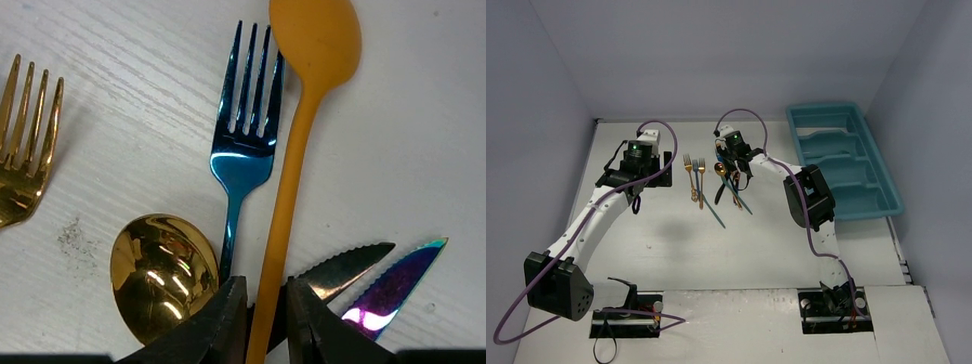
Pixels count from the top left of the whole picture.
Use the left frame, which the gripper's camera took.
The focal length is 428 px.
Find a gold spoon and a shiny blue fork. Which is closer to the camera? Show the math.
Gold spoon: pixel (162, 272), depth ~ 14.0 cm
Shiny blue fork: pixel (244, 130), depth ~ 16.0 cm
Depths: 14.0 < 16.0
Closer to the camera: gold spoon
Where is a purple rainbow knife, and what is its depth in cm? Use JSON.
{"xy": [398, 288], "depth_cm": 16.5}
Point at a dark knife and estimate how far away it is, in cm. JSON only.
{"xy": [339, 269], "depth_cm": 16.5}
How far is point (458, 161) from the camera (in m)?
0.168
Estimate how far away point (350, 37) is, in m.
0.153
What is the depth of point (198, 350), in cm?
8.3
